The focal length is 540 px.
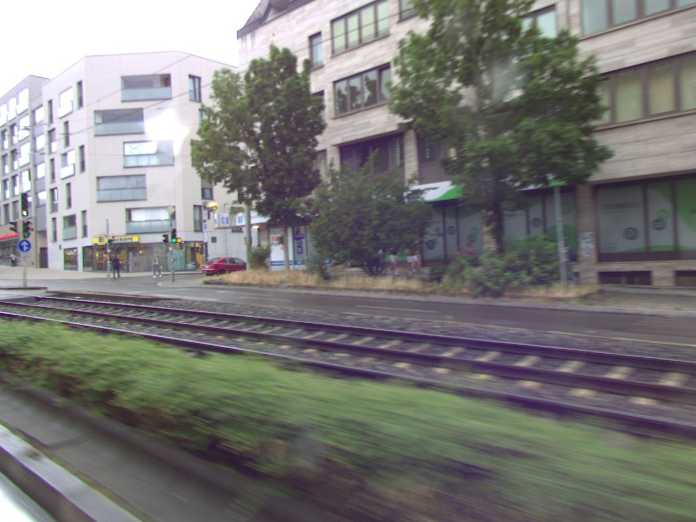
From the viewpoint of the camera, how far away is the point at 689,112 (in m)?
16.2

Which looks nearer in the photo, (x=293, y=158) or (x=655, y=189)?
(x=655, y=189)

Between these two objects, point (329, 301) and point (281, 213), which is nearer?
point (329, 301)

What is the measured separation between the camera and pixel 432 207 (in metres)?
19.5

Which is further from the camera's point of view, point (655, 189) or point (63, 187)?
point (63, 187)

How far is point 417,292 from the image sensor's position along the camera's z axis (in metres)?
18.4

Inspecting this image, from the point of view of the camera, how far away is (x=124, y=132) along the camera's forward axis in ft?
158

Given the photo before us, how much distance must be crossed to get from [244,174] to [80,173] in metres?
33.2

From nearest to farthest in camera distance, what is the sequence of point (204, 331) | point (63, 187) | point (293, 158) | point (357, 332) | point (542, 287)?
point (357, 332)
point (204, 331)
point (542, 287)
point (293, 158)
point (63, 187)

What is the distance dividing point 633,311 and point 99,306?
1593 cm

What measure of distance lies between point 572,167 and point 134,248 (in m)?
51.6

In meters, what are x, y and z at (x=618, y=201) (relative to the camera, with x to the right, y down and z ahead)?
(9.75, -2.09, 19.01)

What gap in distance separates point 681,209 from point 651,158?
219cm

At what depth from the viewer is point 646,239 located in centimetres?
1844

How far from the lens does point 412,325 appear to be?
11003 mm

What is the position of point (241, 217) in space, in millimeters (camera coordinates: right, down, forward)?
(-6411, -2557, 32877)

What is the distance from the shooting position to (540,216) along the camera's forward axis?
2108 centimetres

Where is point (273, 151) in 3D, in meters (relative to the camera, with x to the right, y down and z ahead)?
(-3.21, -4.58, 23.40)

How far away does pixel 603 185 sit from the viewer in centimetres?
1933

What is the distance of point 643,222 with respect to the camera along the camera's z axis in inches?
728

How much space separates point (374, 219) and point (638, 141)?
9.14 m

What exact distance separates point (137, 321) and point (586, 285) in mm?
12527

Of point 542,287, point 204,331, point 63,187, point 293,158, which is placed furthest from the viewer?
point 63,187
